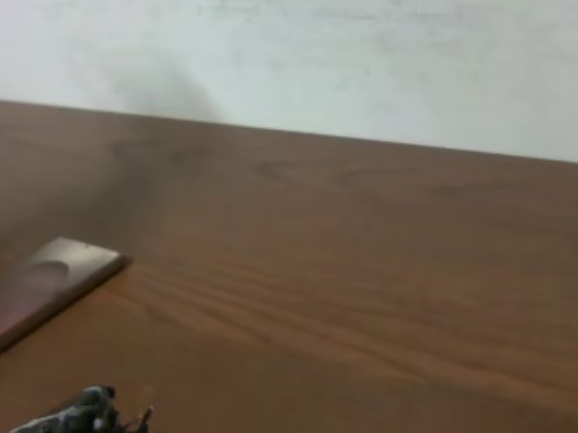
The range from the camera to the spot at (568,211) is 18.3 inches.
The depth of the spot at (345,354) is 13.6 inches.
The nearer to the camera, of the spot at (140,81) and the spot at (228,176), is the spot at (228,176).
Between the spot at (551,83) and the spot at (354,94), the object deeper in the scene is the spot at (354,94).
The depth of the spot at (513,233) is 17.5 inches.
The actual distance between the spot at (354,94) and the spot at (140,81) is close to 11.5 inches.
